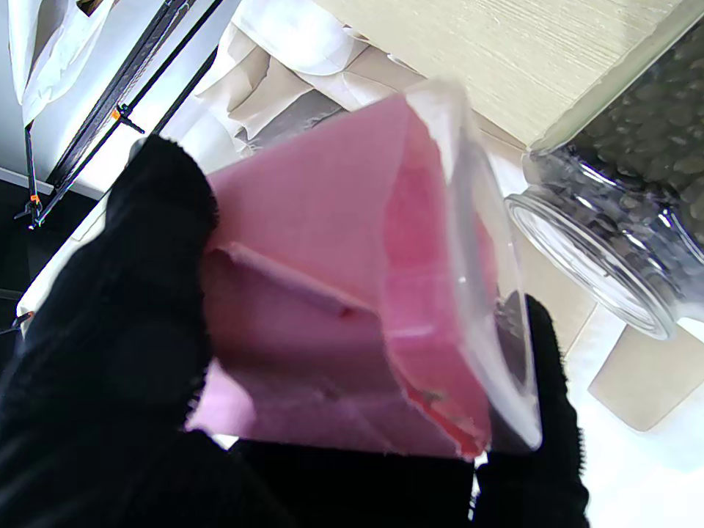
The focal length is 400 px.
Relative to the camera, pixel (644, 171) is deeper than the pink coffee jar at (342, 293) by 9 cm.
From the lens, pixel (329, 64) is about 86 cm away.
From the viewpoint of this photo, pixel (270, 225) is 8 cm away.
